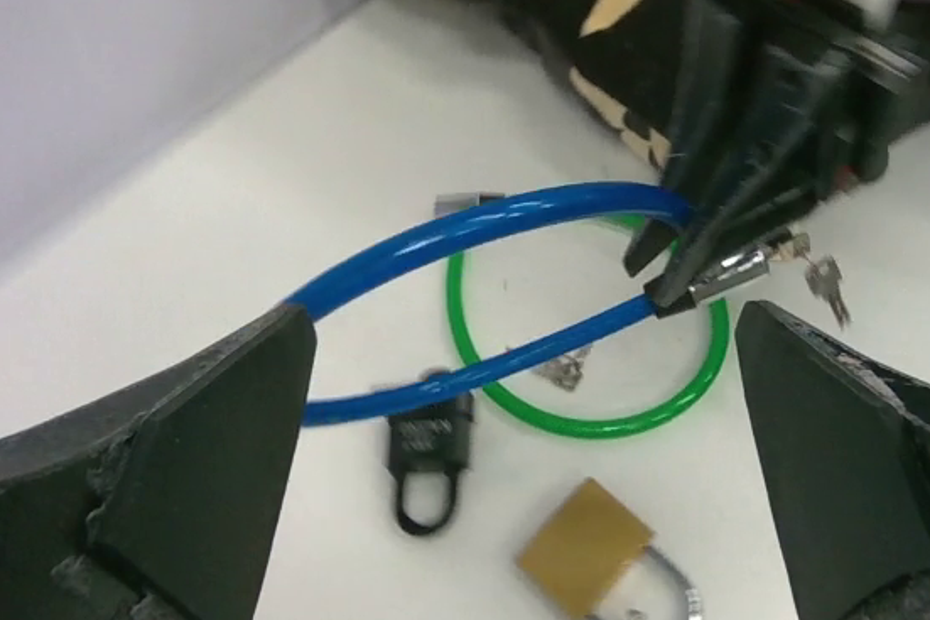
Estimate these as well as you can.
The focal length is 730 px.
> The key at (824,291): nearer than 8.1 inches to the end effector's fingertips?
No.
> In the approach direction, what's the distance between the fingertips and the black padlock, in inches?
4.4 inches.
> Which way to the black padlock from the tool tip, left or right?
Left.
